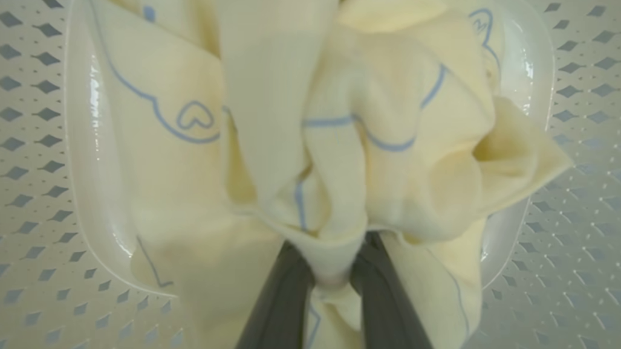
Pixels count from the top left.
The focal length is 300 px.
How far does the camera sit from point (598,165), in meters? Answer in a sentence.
In camera coordinates, point (598,165) has a depth of 0.172 m.
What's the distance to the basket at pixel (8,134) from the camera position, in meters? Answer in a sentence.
The camera sees the basket at pixel (8,134) at a depth of 0.135 m.
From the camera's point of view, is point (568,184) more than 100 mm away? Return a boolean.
true
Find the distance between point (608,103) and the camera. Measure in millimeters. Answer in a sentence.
Point (608,103) has a depth from the camera of 155 mm.
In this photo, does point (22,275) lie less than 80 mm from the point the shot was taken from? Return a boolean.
false
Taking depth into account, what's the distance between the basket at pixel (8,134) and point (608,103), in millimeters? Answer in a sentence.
The real-world distance between the basket at pixel (8,134) and point (608,103) is approximately 310 mm.
